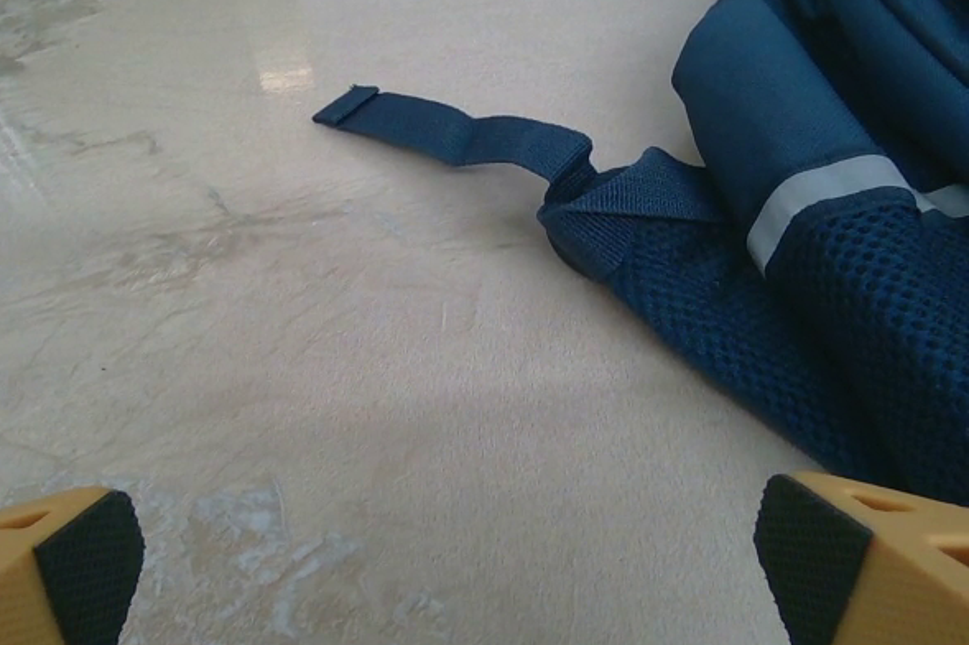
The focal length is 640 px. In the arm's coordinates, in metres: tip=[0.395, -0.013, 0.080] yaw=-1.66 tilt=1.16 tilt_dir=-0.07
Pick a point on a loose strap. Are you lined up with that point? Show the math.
Loose strap: pixel (443, 134)
Spot straight below the gripper: (452, 614)
Error right in the picture ≈ -0.002 m
Error up in the picture ≈ 0.155 m
Picture right, in the arm's axes = (cos(yaw), sin(yaw)) = (cos(-1.66), sin(-1.66)) = (-0.089, -0.996)
Picture up, in the arm's axes = (-sin(yaw), cos(yaw)) = (0.996, -0.089)
Move = error right × picture right + error up × picture up = -0.002 × (-0.089, -0.996) + 0.155 × (0.996, -0.089) = (0.155, -0.012) m
Target = tip + move = (0.395, -0.013) + (0.155, -0.012) = (0.550, -0.025) m
Distance to move = √(0.155² + (-0.012)²) = 0.155 m
Lined up (within 0.02 m)? 0.155 ≥ 0.02, so no
